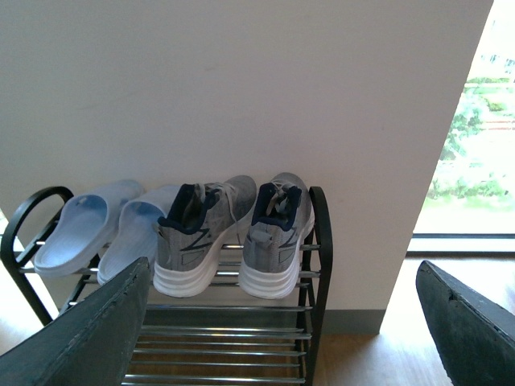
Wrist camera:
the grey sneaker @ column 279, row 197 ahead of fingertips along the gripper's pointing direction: 339 mm
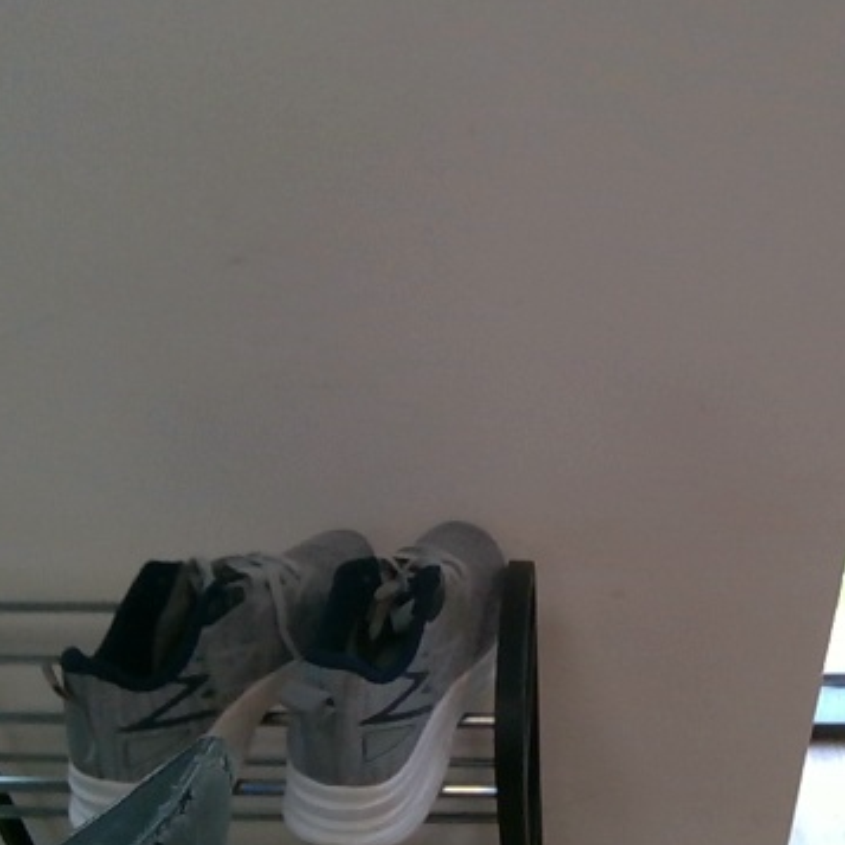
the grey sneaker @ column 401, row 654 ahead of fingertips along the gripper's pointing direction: 320 mm
